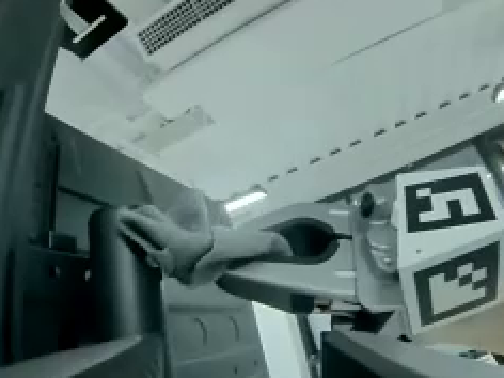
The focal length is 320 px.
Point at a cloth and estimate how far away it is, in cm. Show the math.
Position in the image: (182, 240)
Edge pixels: (194, 192), (214, 279)
Apparent span = sqrt((214 - 194)^2 + (279 - 192)^2) = 89 px
Physical span: about 6.0 cm
Distance from the camera = focal length * physical span / apparent span = 320 * 6.0 / 89 = 21.6 cm
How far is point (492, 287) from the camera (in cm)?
16.0
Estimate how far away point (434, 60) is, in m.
2.353
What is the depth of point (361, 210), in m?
0.223
